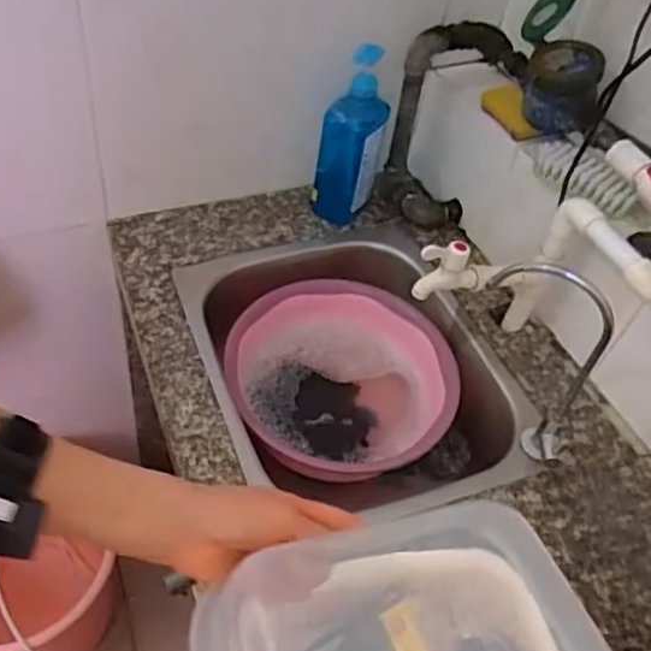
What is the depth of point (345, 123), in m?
0.96
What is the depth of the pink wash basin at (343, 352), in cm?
93.8
